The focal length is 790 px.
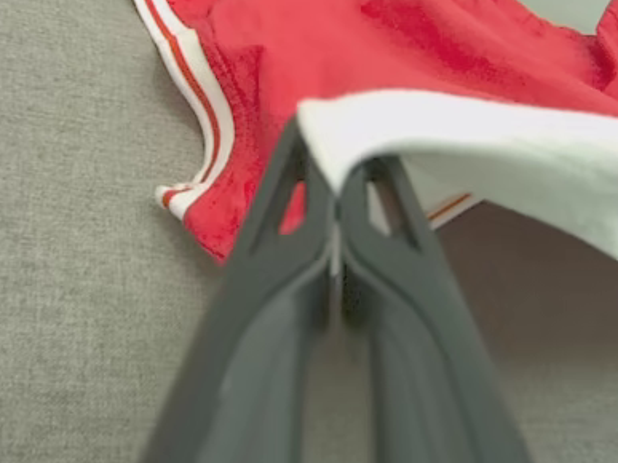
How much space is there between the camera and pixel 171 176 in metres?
0.273

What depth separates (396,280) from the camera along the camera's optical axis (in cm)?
7.9

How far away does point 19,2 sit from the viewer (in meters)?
0.304

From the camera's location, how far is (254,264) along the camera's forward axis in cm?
8.2

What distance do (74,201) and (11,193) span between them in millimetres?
19

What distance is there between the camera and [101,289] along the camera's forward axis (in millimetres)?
234

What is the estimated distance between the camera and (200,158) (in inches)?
11.21

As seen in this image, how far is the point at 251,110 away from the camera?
11.44 inches

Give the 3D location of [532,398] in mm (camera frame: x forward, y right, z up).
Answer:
(278, 76, -56)

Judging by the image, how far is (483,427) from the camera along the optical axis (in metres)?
0.067

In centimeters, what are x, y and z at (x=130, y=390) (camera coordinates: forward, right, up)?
(22.0, -4.8, -4.2)

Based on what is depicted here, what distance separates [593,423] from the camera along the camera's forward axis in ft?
0.931

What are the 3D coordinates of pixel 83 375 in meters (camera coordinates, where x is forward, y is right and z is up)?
(0.217, -0.060, -0.038)

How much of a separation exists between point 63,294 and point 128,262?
0.92 inches
